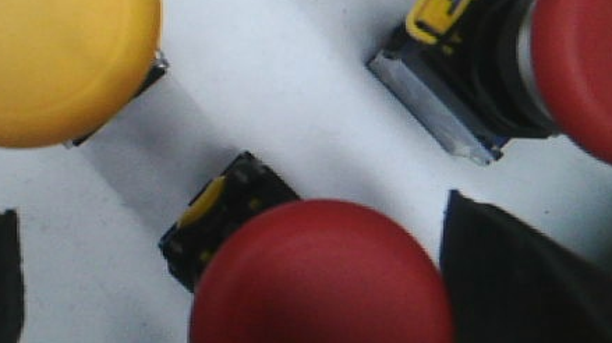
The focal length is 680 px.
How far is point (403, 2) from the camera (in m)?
0.17
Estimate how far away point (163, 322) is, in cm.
16.6
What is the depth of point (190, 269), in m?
0.13
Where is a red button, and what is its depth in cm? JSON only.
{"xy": [319, 335], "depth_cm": 9.5}
